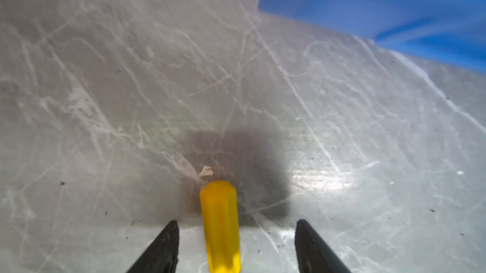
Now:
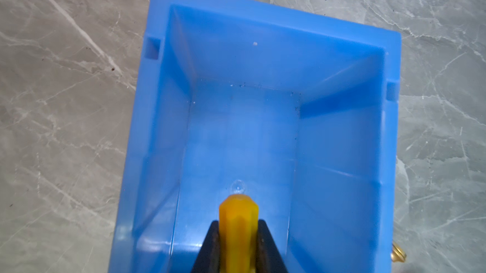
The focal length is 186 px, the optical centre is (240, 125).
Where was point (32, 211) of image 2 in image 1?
out of view
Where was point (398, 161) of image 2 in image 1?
out of view
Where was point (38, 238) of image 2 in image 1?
out of view
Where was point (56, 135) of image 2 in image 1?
out of view
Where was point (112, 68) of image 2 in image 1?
out of view
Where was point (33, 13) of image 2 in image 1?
out of view
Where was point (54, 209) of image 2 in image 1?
out of view
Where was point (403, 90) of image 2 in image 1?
out of view
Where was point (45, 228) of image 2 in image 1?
out of view
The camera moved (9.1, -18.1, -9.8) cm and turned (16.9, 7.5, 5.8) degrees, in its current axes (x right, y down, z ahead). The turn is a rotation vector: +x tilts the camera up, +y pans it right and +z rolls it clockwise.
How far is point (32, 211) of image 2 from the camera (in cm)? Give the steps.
In image 1: out of view, so can't triangulate
Depth ≈ 18.2 cm
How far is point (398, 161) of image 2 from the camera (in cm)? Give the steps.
In image 1: out of view, so can't triangulate
Depth ≈ 24.0 cm
